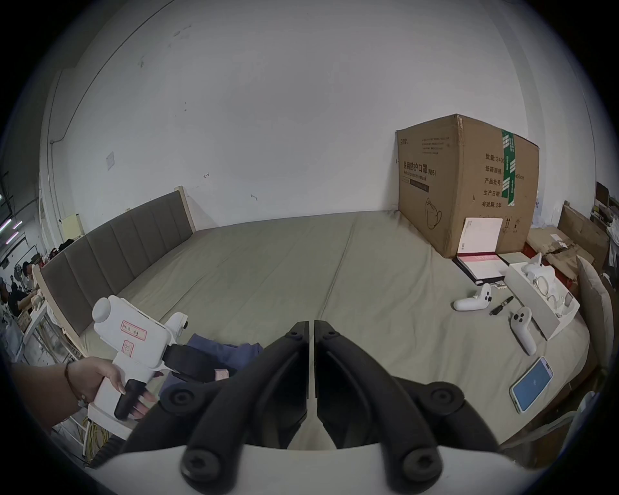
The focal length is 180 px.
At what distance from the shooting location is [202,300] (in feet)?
1.67

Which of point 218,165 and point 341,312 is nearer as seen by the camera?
point 341,312

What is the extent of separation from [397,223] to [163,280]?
1.16 m

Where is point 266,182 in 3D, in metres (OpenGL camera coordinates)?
(-0.269, 0.411, -1.090)

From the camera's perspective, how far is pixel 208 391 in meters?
0.05

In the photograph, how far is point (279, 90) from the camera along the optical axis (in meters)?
0.81

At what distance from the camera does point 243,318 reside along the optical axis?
1.414 feet

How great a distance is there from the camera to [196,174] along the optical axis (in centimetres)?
109.2

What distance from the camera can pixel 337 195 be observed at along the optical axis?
1.09 metres

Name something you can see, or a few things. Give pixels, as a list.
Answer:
- shirt (231,351)
- open white box (542,300)
- padded headboard (117,240)
- phone (532,383)

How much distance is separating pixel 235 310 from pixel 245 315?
43 millimetres

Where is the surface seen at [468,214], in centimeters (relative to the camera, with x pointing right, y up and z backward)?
(53.9, 11.2, -46.0)

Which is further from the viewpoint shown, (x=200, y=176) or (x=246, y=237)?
(x=200, y=176)

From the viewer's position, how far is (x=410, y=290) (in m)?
0.45

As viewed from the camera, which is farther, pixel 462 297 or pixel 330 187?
pixel 330 187

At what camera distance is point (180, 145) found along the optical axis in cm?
99.3

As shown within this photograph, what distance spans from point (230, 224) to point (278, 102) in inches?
34.92

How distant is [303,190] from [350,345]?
1093mm
